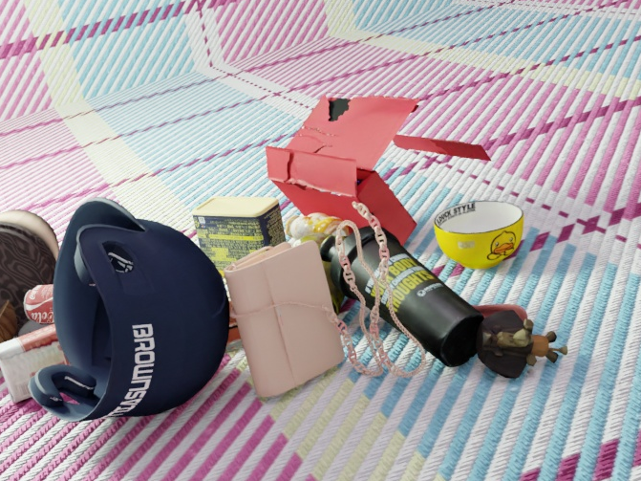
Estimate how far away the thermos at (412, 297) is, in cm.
103.2
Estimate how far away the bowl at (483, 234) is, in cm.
119.1
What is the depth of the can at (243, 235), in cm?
132.7
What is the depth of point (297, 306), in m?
0.889
